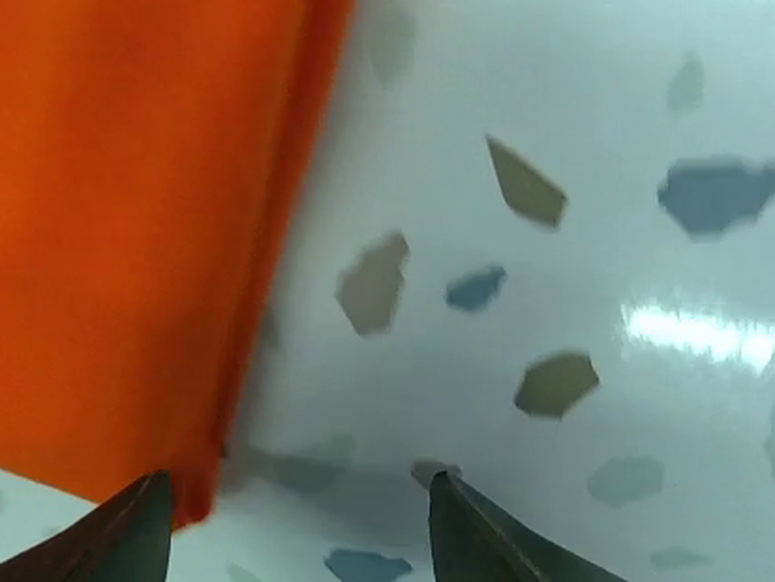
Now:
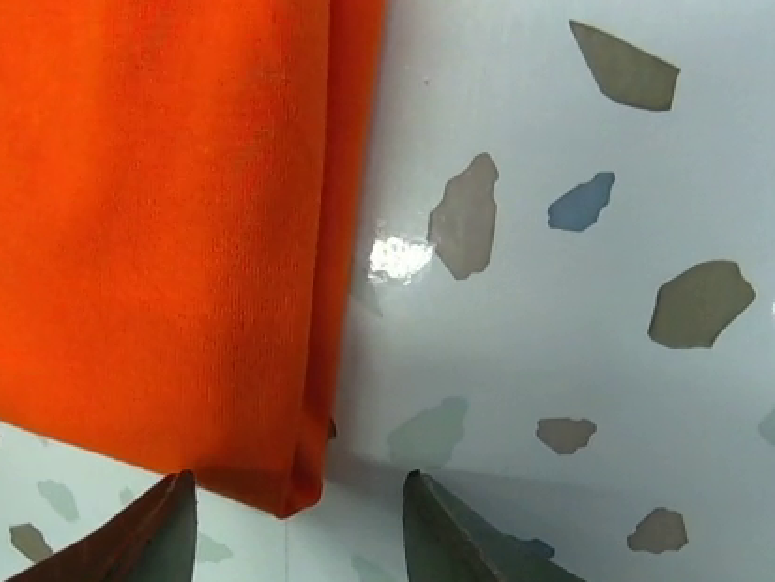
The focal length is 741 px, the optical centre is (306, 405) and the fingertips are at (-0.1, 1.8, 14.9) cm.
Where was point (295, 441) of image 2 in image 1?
[196, 458]
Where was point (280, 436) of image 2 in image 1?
[187, 451]
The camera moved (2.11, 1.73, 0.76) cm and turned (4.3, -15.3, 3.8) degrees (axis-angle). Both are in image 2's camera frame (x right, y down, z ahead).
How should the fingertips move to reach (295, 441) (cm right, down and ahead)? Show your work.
Match in image 1: (196, 458)
Lens distortion: small
Without the rotation = (196, 458) rotated by (-4.3, 15.3, -3.8) degrees = (401, 515)
Parallax in x = 401 - 295 = 106 px
Pixels from centre = 401 - 306 = 95 px
Depth = (focal length × move right - pixels from centre × move ahead) / parallax = (741 × 2.11 - 95 × 0.76) / 106 = (1563.51 - 72.2) / 106 = 1491.31 / 106 = 14.1 cm
Right of the camera = (x - centre x) × depth / focal length = (295 - 306) × 14.1 / 741 = -0.2 cm
Down from the camera = (y - centre y) × depth / focal length = (441 - 405) × 14.1 / 741 = 0.7 cm
From the fingertips = (right, down, depth) - fingertips = (-0.2, 0.7, 14.1) - (-0.1, 1.8, 14.9) = (-0.1, -1.1, -0.8) cm
Is that point where the fingertips would close? maybe
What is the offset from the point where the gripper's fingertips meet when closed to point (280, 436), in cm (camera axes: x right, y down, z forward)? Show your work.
Match in image 1: (187, 451)
Lens distortion: small
Without the rotation = (187, 451) rotated by (-4.3, 15.3, -3.8) degrees = (391, 508)
Parallax in x = 391 - 280 = 111 px
Pixels from centre = 391 - 306 = 85 px
Depth = (focal length × move right - pixels from centre × move ahead) / parallax = (741 × 2.11 - 85 × 0.76) / 111 = (1563.51 - 64.6) / 111 = 1498.91 / 111 = 13.5 cm
Right of the camera = (x - centre x) × depth / focal length = (280 - 306) × 13.5 / 741 = -0.5 cm
Down from the camera = (y - centre y) × depth / focal length = (436 - 405) × 13.5 / 741 = 0.6 cm
From the fingertips = (right, down, depth) - fingertips = (-0.5, 0.6, 13.5) - (-0.1, 1.8, 14.9) = (-0.4, -1.2, -1.4) cm
Is that point where the fingertips would close? no
